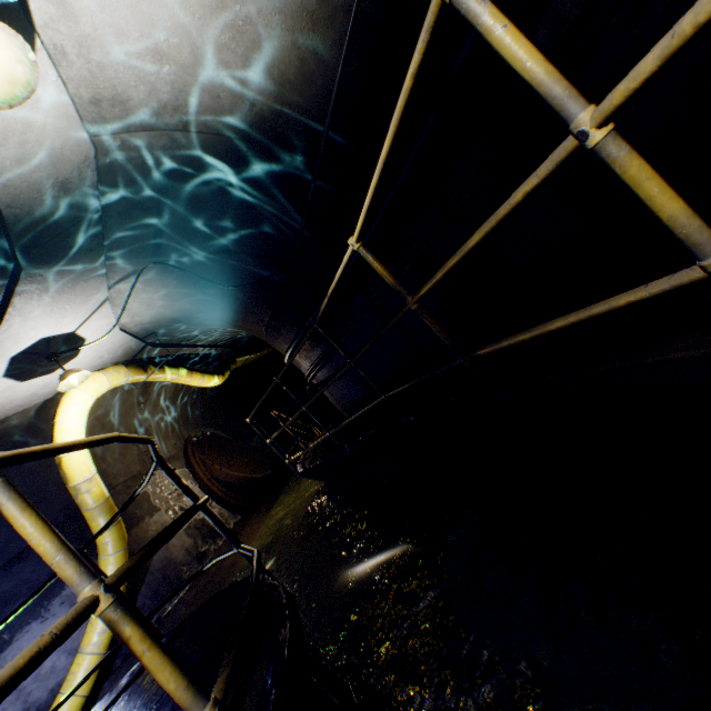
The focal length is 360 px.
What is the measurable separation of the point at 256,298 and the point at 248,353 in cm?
806

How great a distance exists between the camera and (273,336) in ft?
21.2

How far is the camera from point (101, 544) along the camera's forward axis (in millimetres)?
5934

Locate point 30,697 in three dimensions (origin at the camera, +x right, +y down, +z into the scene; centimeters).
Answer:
(-489, 514, 535)

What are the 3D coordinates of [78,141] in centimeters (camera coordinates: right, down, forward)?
(-242, -187, 310)

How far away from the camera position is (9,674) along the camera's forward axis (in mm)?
718

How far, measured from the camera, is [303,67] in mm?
2922

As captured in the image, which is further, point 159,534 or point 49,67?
point 49,67

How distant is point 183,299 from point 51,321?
5.87ft

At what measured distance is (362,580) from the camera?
366 centimetres

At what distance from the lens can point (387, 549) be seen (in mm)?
3789

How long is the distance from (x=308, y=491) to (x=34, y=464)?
579 centimetres

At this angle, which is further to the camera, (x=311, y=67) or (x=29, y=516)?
(x=311, y=67)

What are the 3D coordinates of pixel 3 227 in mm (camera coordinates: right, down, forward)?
(-3243, -1184, 3279)

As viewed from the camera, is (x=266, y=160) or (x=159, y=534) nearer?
(x=159, y=534)

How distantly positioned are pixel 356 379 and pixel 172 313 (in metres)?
3.54

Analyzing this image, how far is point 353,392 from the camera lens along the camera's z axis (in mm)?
5984

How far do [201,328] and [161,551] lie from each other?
467 cm

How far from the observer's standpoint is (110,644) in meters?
5.78

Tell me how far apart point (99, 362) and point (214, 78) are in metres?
5.16

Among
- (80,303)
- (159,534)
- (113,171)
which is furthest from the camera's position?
(80,303)

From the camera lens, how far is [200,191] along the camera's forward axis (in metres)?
4.19

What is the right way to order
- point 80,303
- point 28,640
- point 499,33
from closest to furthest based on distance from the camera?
point 499,33
point 80,303
point 28,640
